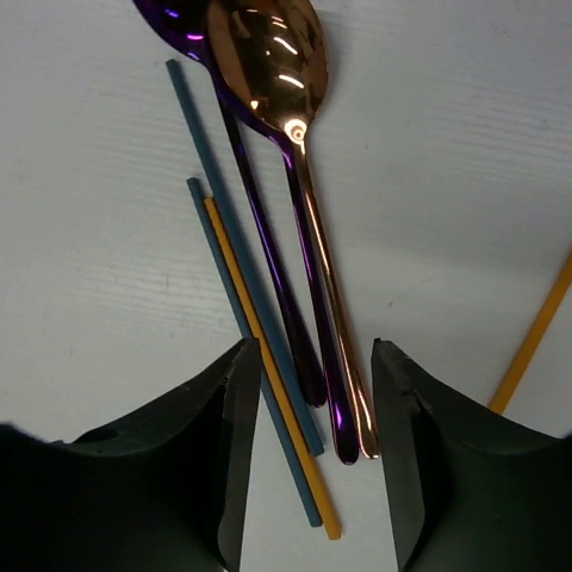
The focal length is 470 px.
Suppose the purple spoon seen at (176, 20) gets towed away from the gold spoon seen at (266, 42). Which side of the purple spoon seen at (176, 20) is at the front, left or right? left
From the camera's view, can you rule out the gold spoon seen at (266, 42) being to the left of the purple spoon seen at (176, 20)? yes
